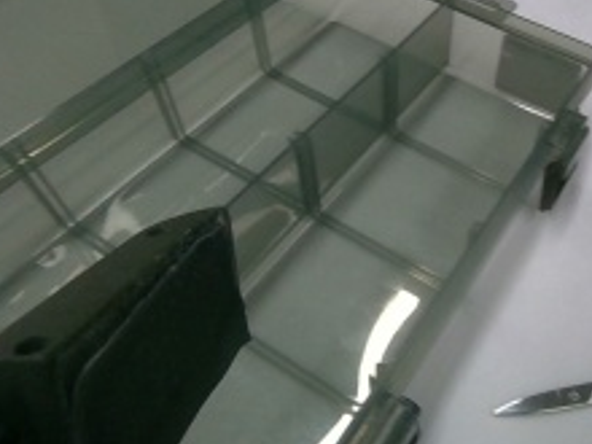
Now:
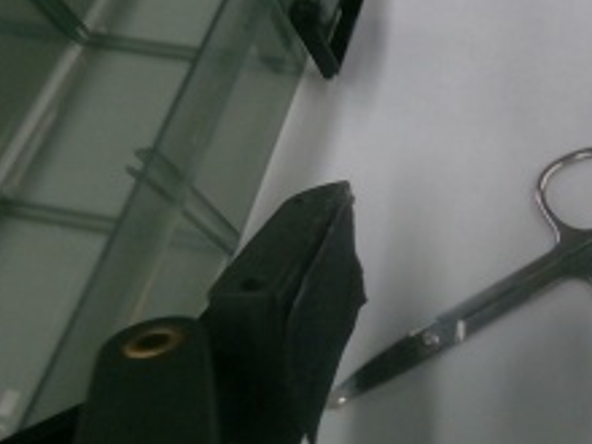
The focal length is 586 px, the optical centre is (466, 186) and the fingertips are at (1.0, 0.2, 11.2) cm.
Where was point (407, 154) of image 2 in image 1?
[580, 275]
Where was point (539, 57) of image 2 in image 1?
out of view
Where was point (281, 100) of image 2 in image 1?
[509, 215]
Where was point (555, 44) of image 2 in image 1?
out of view
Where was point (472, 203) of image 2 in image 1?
out of view
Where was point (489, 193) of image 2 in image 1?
out of view
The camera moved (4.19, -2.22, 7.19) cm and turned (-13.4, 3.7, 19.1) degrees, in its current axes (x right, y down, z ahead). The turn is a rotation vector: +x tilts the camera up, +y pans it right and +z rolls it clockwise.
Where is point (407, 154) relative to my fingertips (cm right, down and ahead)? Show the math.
Match in image 1: (580, 275)
Lens distortion: small
With the camera's turn undone = (580, 275) rotated by (13.4, -3.7, -19.1) degrees = (541, 104)
Shift in x = 541 − 407 = 134 px
Pixels from centre = 541 − 466 = 75 px
Depth = (focal length × move right − pixels from centre × move ahead) ÷ shift = (586 × 4.19 − 75 × 7.19) ÷ 134 = (2455.34 − 539.25) ÷ 134 = 1916.09 ÷ 134 = 14.3 cm
Right of the camera = (x − centre x) × depth ÷ focal length = (407 − 466) × 14.3 ÷ 586 = -1.4 cm
Down from the camera = (y − centre y) × depth ÷ focal length = (154 − 186) × 14.3 ÷ 586 = -0.8 cm
Offset = (right, down, depth) − fingertips = (-1.4, -0.8, 14.3) − (1.0, 0.2, 11.2) = (-2.4, -1.0, 3.1) cm
If I closed now, would that point be between the fingertips? no
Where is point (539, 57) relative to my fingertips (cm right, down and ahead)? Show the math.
Match in image 1: out of view, so can't triangulate
Depth ≈ 15.5 cm
Right of the camera = (x − centre x) × depth ÷ focal length = (539 − 466) × 15.5 ÷ 586 = 1.9 cm
Down from the camera = (y − centre y) × depth ÷ focal length = (57 − 186) × 15.5 ÷ 586 = -3.4 cm
Offset = (right, down, depth) − fingertips = (1.9, -3.4, 15.5) − (1.0, 0.2, 11.2) = (0.9, -3.6, 4.3) cm
If I closed now, would that point be between the fingertips? no
